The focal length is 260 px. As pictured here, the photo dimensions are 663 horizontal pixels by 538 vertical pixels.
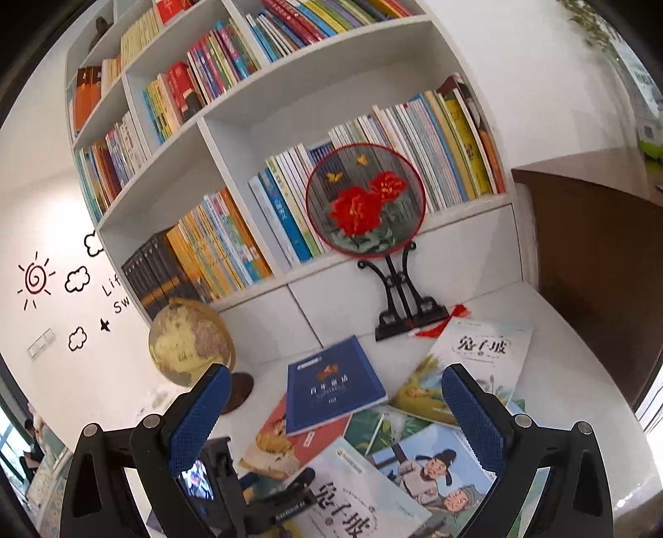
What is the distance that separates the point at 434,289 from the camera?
1.564 ft

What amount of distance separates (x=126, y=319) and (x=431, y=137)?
2027 mm

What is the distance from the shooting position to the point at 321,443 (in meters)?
0.317

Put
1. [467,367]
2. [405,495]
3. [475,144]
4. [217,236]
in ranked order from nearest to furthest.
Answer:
1. [405,495]
2. [467,367]
3. [475,144]
4. [217,236]

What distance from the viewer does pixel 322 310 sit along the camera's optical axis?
1.752ft

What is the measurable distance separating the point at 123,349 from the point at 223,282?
145.4 cm

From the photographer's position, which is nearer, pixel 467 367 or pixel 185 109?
pixel 467 367

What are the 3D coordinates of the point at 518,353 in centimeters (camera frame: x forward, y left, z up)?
(30.4, -27.5, -9.1)

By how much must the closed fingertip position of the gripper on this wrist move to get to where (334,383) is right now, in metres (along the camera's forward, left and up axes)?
(0.303, 0.002, -0.122)

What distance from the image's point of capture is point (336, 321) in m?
0.544

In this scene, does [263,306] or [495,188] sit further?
[263,306]

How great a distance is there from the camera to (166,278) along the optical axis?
1.831 ft

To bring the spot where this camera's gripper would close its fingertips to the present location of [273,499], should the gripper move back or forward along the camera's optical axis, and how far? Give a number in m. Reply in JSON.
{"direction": "forward", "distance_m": 0.066}

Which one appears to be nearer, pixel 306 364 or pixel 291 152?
pixel 291 152

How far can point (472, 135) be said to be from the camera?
37.4cm

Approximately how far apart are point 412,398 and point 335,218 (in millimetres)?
319

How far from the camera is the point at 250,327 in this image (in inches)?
22.65

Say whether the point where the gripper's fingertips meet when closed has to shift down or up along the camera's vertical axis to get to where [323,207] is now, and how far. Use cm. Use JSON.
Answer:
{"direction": "up", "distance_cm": 18.6}

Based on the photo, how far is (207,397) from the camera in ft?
0.276

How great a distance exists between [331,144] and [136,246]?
67.8 centimetres

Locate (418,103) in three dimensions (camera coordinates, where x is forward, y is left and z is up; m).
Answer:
(0.364, -0.156, 0.356)

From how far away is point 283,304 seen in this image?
53.8 cm

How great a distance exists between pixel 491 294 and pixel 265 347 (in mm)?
527

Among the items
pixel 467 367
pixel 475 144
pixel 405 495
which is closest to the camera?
pixel 405 495

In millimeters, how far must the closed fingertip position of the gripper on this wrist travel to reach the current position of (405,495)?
204

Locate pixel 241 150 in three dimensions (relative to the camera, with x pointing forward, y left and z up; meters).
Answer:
(0.476, 0.207, 0.317)

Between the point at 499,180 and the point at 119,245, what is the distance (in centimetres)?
100.5
